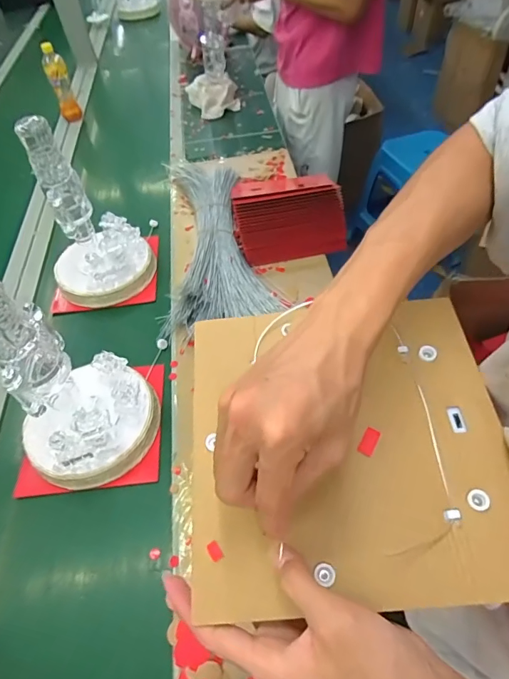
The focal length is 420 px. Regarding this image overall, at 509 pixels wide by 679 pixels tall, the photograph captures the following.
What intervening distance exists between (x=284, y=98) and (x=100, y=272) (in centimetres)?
98.7

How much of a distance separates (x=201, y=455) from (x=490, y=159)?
0.291 metres

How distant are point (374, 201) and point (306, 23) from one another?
928 mm

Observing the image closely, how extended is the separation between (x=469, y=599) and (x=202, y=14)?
190.2 centimetres

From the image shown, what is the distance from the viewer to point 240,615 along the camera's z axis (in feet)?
0.819

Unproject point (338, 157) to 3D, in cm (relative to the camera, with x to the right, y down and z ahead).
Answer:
(28.6, -61.6, 142.7)

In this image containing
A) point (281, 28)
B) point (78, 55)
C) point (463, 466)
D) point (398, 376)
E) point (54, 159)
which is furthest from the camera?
point (78, 55)

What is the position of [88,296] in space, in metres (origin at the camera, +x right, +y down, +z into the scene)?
(-0.344, -0.089, 0.872)

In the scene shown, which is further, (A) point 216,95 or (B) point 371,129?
(B) point 371,129

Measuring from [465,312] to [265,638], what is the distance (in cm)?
117.7

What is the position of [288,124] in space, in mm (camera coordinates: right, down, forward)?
(113, -715, 1403)

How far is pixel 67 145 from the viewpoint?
4.850ft

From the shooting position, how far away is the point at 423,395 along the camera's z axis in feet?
1.041

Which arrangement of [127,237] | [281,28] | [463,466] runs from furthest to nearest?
[281,28] → [127,237] → [463,466]

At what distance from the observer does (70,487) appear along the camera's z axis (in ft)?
2.084

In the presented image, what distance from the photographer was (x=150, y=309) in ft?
2.942

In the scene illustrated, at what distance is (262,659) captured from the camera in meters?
0.229

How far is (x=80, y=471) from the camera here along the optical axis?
61.9 centimetres

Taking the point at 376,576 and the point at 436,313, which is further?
the point at 436,313

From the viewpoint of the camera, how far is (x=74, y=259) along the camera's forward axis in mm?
898

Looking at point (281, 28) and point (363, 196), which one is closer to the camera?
point (281, 28)

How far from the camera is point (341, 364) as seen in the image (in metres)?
0.234
